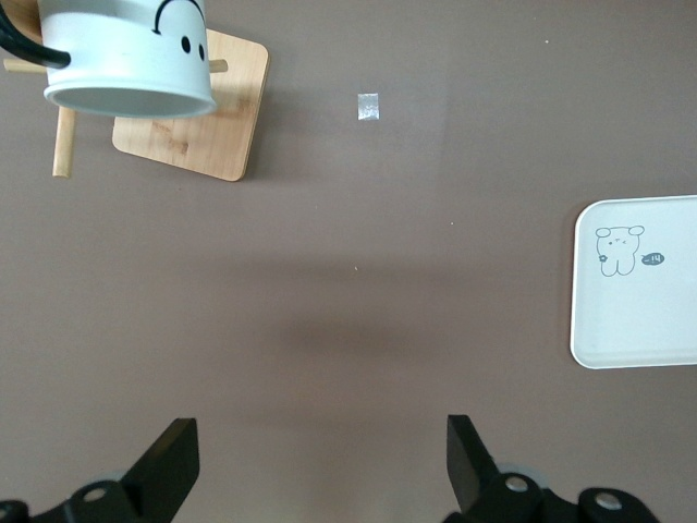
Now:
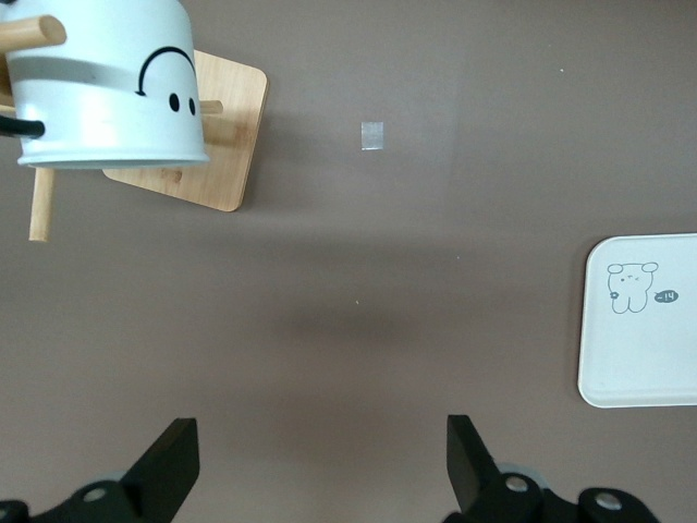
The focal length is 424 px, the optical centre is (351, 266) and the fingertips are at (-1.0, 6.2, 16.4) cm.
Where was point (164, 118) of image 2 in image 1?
[176, 57]
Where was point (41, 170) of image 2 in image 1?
[64, 110]
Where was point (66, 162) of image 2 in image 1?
[88, 96]
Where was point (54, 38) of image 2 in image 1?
out of view
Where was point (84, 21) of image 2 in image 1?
out of view
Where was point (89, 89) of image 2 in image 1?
[112, 22]
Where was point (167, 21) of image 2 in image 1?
out of view
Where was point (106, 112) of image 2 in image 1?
[125, 45]
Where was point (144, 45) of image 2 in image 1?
out of view
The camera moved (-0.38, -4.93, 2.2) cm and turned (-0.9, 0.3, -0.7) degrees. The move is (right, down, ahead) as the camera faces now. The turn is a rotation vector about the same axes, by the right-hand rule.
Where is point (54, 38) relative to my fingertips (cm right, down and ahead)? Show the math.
In image 1: out of view, so can't triangulate
Depth ≈ 16.3 cm
Right of the camera ≈ -11.5 cm
Down from the camera ≈ -8.9 cm
Offset = (right, down, depth) − fingertips = (-11.5, -8.9, 16.3) − (-1.0, 6.2, 16.4) = (-10.5, -15.1, -0.1) cm
Between the fingers? no
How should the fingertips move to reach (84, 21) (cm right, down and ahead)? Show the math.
In image 1: out of view, so can't triangulate
Depth ≈ 18.4 cm
Right of the camera ≈ -11.8 cm
Down from the camera ≈ -10.8 cm
Offset = (right, down, depth) − fingertips = (-11.8, -10.8, 18.4) − (-1.0, 6.2, 16.4) = (-10.8, -17.0, 2.0) cm
Between the fingers? no
